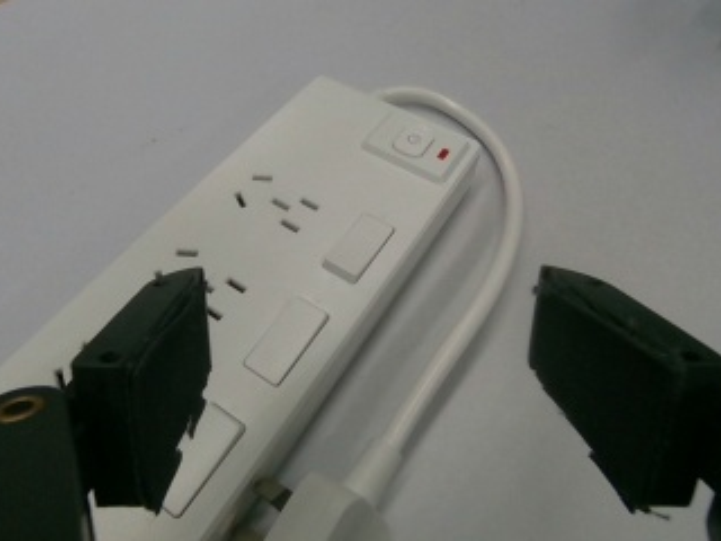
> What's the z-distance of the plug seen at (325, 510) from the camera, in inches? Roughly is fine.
5
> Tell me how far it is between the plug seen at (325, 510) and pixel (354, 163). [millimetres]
130
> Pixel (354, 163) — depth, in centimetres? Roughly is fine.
20
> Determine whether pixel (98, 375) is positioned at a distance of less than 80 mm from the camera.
Yes
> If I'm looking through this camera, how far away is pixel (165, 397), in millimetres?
74
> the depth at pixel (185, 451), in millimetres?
135
